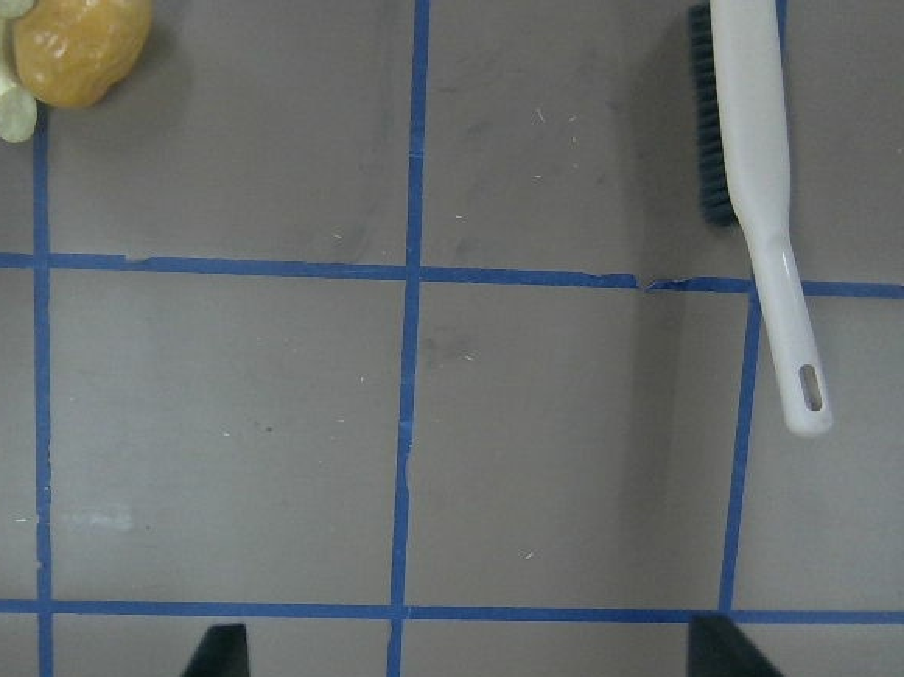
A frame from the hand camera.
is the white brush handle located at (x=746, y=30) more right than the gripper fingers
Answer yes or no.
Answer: Yes.
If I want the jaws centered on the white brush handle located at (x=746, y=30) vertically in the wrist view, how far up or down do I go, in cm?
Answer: 23.3 centimeters up.
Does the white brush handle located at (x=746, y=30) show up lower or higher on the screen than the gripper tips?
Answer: Higher.
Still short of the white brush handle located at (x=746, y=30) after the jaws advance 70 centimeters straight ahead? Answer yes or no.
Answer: No.
